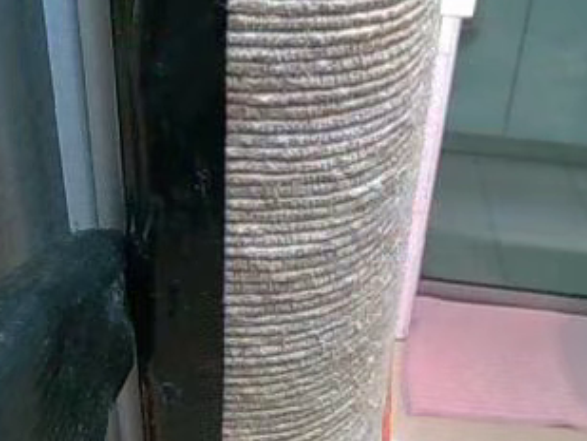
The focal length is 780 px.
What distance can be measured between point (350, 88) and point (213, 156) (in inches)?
0.65

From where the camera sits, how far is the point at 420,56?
89mm

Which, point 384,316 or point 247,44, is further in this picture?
point 384,316

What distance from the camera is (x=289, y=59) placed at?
80mm

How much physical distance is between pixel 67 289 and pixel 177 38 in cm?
2.8

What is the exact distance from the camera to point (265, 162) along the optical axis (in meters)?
0.09

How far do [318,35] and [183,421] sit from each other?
0.05 metres

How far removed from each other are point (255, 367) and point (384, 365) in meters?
0.03

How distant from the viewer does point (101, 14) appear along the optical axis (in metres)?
0.08

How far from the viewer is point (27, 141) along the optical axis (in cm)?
9.7

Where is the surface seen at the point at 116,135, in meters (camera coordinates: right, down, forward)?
(-0.021, -0.010, 0.092)

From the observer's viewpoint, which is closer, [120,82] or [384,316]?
[120,82]

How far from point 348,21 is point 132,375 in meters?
0.05

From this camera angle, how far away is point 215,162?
0.08m

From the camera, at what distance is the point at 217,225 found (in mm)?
88

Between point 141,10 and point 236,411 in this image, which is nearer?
point 141,10

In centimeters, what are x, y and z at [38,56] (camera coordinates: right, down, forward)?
(-2.9, -1.9, 9.1)

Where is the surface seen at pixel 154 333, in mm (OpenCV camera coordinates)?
(-17, 14, 94)

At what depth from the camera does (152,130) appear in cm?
8.2

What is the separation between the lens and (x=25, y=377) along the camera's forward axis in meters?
0.07

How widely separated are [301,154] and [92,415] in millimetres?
36
